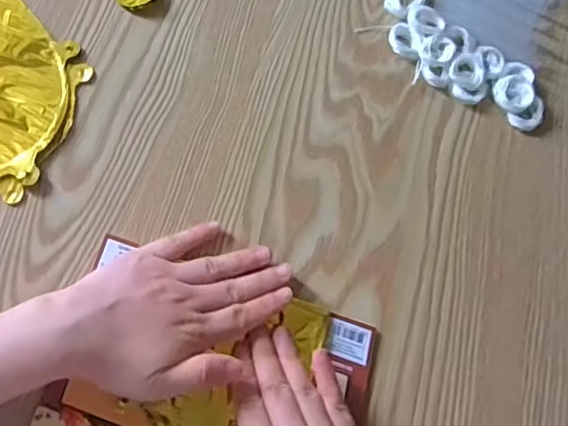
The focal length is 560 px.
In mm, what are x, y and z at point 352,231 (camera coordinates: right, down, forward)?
(46, 10, 431)

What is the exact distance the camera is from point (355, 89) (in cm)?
46.0

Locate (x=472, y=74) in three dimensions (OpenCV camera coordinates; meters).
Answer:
(0.145, -0.113, 0.475)

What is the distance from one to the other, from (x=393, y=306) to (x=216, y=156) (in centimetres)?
15.8

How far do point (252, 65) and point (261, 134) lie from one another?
59 mm

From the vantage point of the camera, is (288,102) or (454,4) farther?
(454,4)

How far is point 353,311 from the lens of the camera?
416 millimetres

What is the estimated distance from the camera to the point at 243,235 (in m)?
0.411

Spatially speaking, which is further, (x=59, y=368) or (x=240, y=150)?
(x=240, y=150)

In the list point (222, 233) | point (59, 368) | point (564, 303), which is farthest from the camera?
point (564, 303)

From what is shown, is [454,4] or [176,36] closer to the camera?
[176,36]

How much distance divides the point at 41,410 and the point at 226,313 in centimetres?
13.0

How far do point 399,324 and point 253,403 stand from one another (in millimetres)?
118

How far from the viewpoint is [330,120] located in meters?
0.448

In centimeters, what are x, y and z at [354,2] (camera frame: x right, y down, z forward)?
(5.9, -18.1, 47.9)

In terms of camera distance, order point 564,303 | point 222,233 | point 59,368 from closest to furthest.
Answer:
point 59,368 → point 222,233 → point 564,303

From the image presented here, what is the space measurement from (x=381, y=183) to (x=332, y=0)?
0.532 feet

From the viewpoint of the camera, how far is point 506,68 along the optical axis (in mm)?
485

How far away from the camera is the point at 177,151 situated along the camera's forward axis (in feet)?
1.358

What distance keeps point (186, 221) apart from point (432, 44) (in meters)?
0.245

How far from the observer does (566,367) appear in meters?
0.444

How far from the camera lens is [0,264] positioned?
366 millimetres

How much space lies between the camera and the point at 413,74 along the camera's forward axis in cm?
47.0
